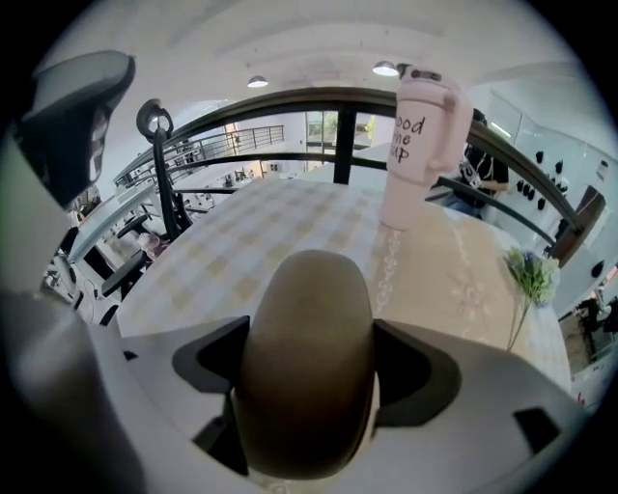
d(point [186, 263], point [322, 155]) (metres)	0.546
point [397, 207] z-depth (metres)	0.236
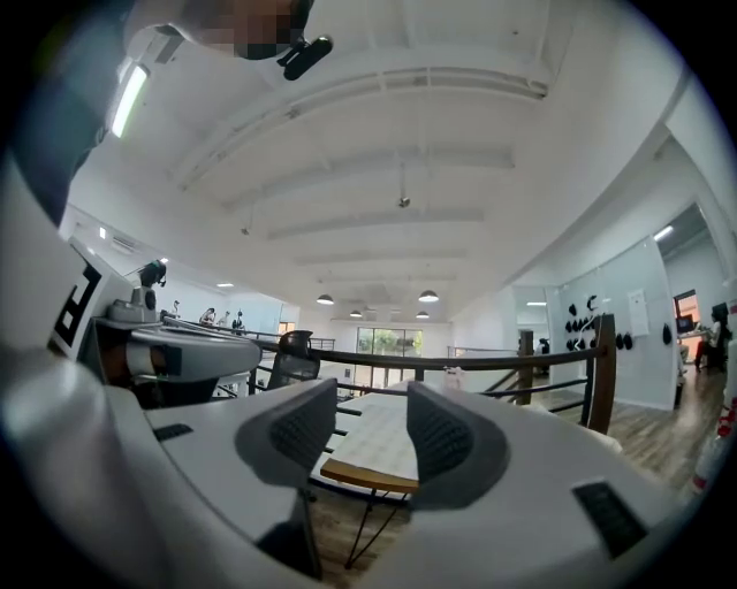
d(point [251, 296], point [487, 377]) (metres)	7.788
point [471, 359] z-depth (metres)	1.015
